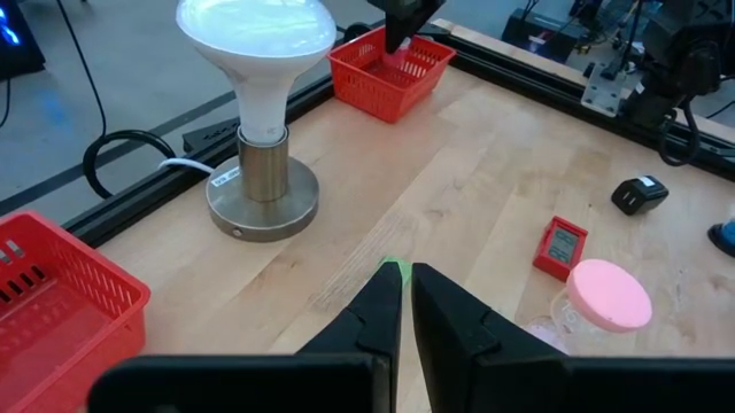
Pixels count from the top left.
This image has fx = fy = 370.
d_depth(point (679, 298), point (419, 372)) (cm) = 8.1
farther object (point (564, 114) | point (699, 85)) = point (564, 114)
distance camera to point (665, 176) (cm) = 47.5
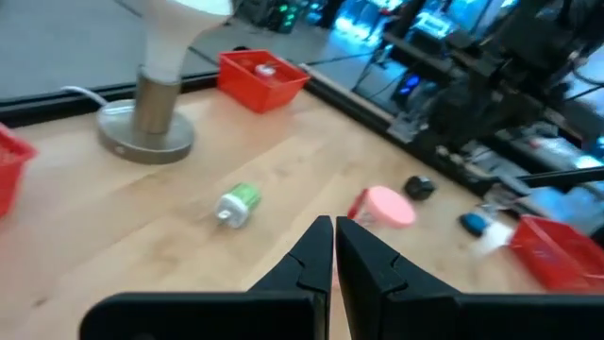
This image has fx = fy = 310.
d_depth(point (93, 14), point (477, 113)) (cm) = 225.2
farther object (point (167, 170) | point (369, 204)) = point (167, 170)
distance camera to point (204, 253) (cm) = 25.9
